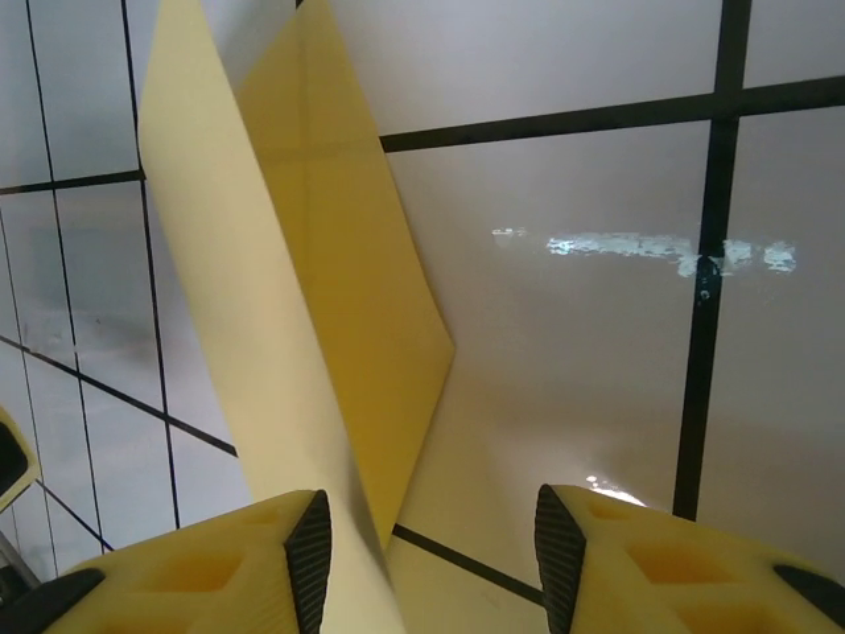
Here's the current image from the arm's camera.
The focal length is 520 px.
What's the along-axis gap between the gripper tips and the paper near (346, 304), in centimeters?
5.7 centimeters in the pointing direction.
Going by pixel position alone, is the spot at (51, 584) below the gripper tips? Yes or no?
Yes.
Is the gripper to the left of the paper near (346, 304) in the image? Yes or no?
no
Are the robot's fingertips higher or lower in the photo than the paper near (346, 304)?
In the photo, the robot's fingertips appear lower than the paper near (346, 304).
